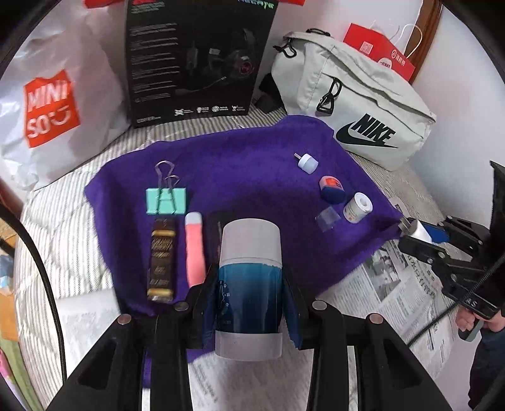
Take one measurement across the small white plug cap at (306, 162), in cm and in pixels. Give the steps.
Physical size ≈ 2.7 cm
Edge pixels: (300, 157), (315, 170)
Apparent size = sqrt((315 - 300)^2 + (170 - 157)^2) = 20 px
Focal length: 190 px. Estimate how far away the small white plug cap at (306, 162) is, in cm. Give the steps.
Depth = focal length * physical size / apparent size = 190 * 2.7 / 20 = 25.6 cm
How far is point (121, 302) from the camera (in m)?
0.114
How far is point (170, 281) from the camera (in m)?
0.149
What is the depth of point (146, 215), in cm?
18.3
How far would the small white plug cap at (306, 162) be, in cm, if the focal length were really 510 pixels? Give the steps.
Depth = focal length * physical size / apparent size = 510 * 2.7 / 20 = 68.8 cm
